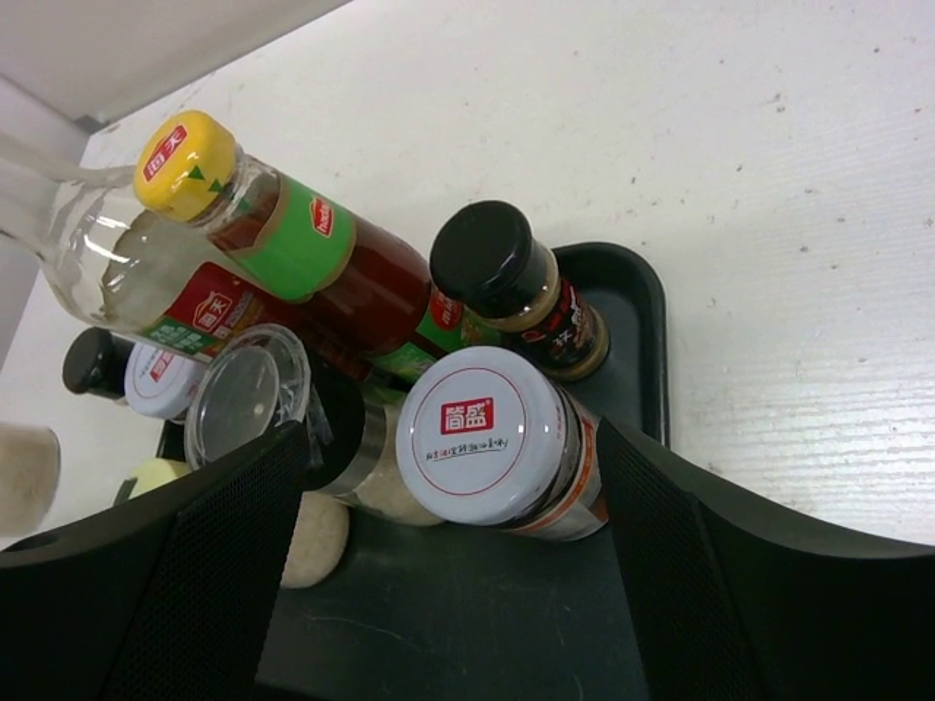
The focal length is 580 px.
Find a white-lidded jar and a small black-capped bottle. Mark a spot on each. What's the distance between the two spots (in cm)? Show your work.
White-lidded jar: pixel (494, 444), depth ≈ 18.9 cm
Small black-capped bottle: pixel (488, 263), depth ≈ 20.5 cm
Difference in the image plane ≈ 6.2 cm
Depth difference = 20.5 - 18.9 = 1.6 cm
Distance = √(difference in the image plane² + depth difference²) = √(6.2² + 1.6²) = 6.4 cm
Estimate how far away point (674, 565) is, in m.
0.09
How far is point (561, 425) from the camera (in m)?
0.19
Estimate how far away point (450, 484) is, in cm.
19.2
